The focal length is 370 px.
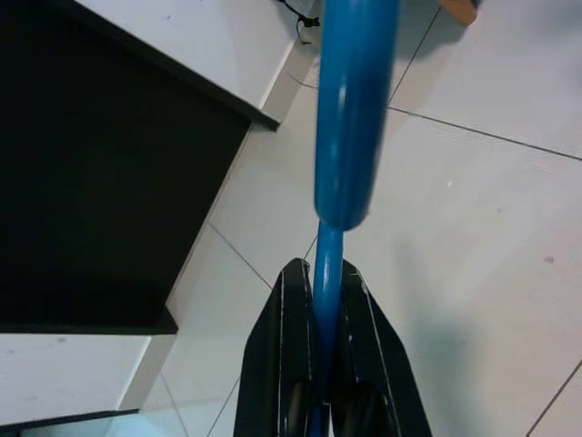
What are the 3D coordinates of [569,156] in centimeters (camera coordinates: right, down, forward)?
(47.5, -10.5, 62.1)

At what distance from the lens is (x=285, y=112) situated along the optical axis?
3.732 feet

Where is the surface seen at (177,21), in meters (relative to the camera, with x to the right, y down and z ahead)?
(-0.267, -0.466, 0.875)

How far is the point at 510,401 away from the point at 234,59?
967 mm

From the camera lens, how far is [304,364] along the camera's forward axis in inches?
2.70

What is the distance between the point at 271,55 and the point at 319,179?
106.7 cm

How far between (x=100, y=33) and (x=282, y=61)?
46.6 centimetres

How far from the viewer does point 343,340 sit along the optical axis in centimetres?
7.6

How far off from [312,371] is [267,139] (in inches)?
44.95

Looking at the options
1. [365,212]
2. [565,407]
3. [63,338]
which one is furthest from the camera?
[63,338]

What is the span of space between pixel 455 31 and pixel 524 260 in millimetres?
527

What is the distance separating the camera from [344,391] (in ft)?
0.23

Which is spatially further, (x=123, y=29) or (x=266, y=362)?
(x=123, y=29)

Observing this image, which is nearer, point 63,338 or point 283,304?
point 283,304

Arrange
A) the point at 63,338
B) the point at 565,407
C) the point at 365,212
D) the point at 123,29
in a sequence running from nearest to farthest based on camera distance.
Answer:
the point at 365,212 < the point at 565,407 < the point at 123,29 < the point at 63,338

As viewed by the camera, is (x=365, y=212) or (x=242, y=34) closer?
(x=365, y=212)

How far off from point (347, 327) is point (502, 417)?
694 millimetres

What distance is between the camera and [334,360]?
0.08m

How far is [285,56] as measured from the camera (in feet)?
3.47

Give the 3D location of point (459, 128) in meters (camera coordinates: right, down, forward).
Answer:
(0.352, -0.185, 0.765)

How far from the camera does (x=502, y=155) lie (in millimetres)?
695

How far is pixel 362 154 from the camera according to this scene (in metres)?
0.06

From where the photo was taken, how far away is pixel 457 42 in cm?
81.1
